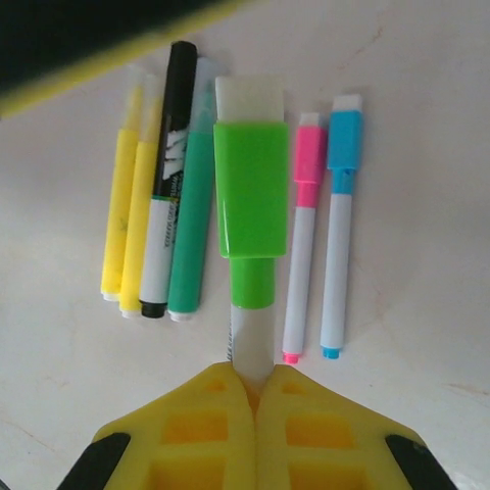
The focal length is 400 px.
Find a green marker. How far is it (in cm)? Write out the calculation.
Pixel: (192, 218)
Endpoints: (182, 317), (212, 61)
Span in the image = sqrt((212 - 182)^2 + (317 - 61)^2) = 258 px
Physical span: about 13.3 cm
Distance from the camera = focal length * physical span / span in the image = 400 * 13.3 / 258 = 20.6 cm
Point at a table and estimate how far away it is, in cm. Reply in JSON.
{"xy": [457, 255], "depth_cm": 15.8}
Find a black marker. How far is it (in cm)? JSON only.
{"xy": [166, 184], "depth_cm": 20.9}
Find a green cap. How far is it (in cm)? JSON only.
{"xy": [250, 188], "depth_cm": 6.9}
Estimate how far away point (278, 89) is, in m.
0.068
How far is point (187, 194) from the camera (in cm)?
20.3
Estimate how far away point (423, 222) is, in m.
0.164
